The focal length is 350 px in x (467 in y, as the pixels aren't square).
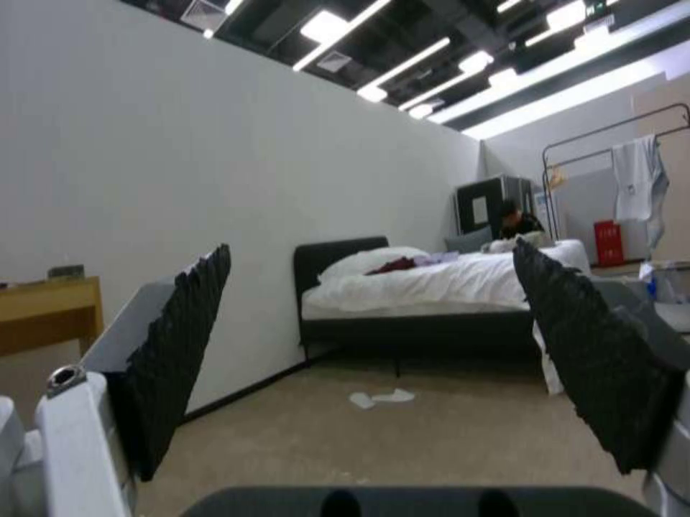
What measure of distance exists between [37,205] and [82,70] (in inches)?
25.83

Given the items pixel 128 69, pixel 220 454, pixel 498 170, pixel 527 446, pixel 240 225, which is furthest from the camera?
pixel 498 170

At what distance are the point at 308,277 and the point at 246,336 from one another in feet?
2.287

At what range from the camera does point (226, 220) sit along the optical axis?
8.598 feet

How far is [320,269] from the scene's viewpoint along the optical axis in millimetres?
3203

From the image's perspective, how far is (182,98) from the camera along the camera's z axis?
8.085 ft

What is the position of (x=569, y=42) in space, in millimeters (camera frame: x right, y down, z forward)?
(4263, -3129, 6642)

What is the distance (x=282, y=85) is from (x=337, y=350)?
1908mm

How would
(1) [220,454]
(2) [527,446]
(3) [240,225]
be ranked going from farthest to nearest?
(3) [240,225]
(1) [220,454]
(2) [527,446]

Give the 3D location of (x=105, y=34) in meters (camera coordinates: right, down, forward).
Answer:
(-1.488, -1.049, 2.145)

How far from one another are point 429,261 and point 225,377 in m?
1.715

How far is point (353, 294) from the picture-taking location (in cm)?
261.5

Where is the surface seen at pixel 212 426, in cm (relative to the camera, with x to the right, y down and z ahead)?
(-83.6, 78.0, 218.0)

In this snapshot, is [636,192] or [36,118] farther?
[636,192]

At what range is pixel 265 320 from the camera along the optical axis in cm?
280.1

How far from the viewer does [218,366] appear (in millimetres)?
2480

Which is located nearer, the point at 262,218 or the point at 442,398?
the point at 442,398

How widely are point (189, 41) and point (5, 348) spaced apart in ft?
5.978

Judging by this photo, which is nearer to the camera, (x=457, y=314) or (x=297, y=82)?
(x=457, y=314)

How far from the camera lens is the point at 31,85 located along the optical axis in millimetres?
1864

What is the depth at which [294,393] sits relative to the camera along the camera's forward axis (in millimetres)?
2520

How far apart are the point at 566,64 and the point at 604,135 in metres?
2.013

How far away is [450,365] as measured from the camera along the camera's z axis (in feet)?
8.129
